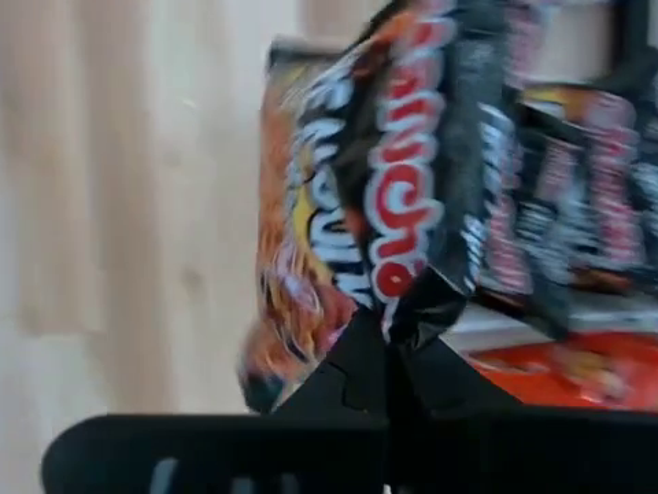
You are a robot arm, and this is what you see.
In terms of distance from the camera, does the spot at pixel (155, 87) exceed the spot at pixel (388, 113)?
Yes.

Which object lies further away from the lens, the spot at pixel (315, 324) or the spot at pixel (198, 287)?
spot at pixel (198, 287)

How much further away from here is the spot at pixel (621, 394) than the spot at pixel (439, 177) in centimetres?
13.8

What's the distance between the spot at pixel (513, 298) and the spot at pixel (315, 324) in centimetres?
15.0

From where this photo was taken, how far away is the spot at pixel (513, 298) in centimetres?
22.3

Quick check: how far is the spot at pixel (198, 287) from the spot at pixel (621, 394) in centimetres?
24.7

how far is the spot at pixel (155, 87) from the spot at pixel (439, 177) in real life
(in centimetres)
22.8

